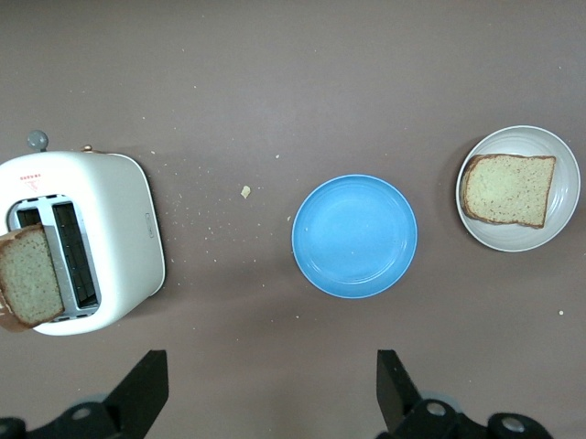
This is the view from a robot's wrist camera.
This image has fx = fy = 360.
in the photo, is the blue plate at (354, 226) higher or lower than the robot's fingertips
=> In the photo, the blue plate at (354, 226) appears higher than the robot's fingertips.
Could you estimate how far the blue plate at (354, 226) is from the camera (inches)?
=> That's 22.7 inches.
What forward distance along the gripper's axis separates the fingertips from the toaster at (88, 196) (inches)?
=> 9.9 inches.
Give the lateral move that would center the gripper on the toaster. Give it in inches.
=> Should be 9.1 inches left.
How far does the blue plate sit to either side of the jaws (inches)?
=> Looks like 4.1 inches right.
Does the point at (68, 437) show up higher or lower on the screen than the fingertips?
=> In the shot, the point at (68, 437) appears lower than the fingertips.
